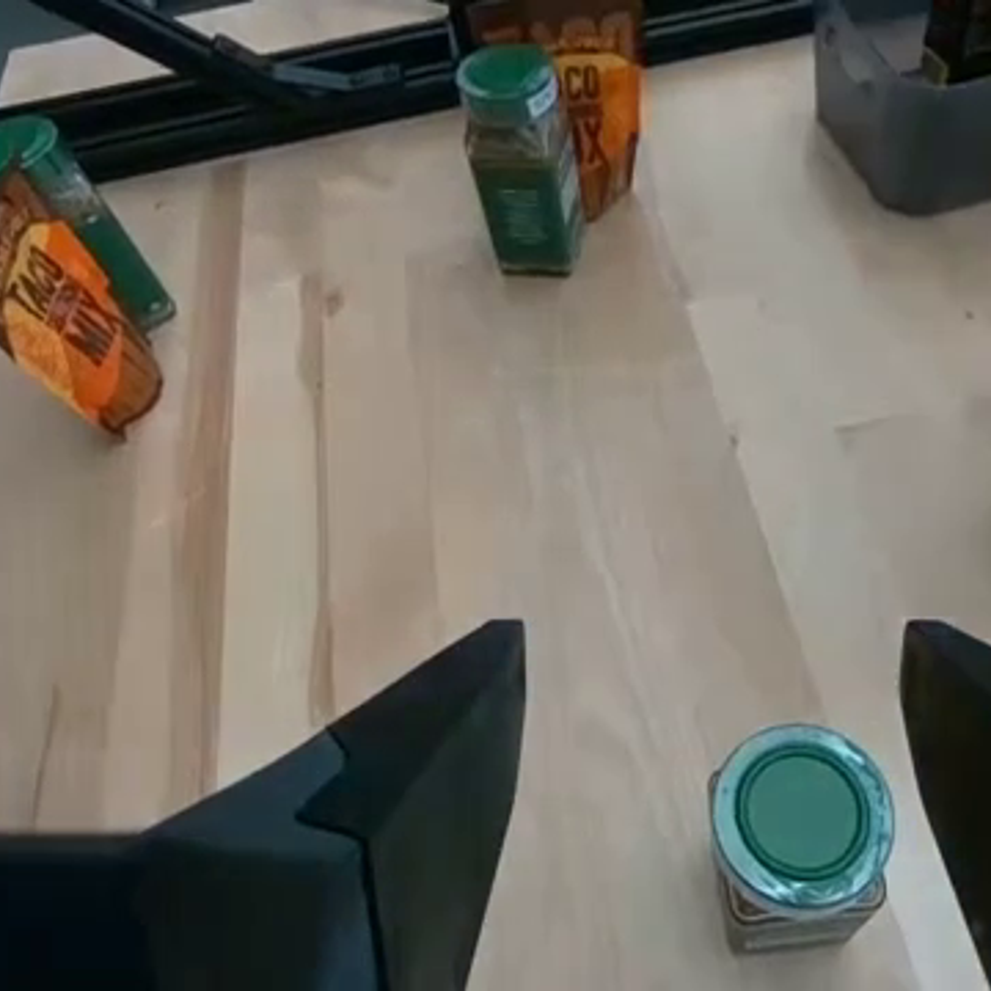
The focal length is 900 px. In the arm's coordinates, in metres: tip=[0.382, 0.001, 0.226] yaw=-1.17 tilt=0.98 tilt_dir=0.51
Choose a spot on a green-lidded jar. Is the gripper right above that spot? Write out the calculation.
Green-lidded jar: pixel (799, 824)
Where the gripper would land: (751, 876)
Gap right in the picture: about 0.013 m
Gap up in the picture: about 0.012 m
Picture right, in the arm's axes = (cos(yaw), sin(yaw)) = (cos(-1.17), sin(-1.17)) = (0.390, -0.921)
Picture up, in the arm's axes = (-sin(yaw), cos(yaw)) = (0.921, 0.390)
Move = gap right * picture right + gap up * picture up = 0.013 * (0.390, -0.921) + 0.012 * (0.921, 0.390) = (0.016, -0.007) m
Target = tip + move = (0.382, 0.001) + (0.016, -0.007) = (0.398, -0.006) m
Length of the move = sqrt(0.016^2 + (-0.007)^2) = 0.017 m
Lined up (within 0.02 m)? 0.017 < 0.02, so yes
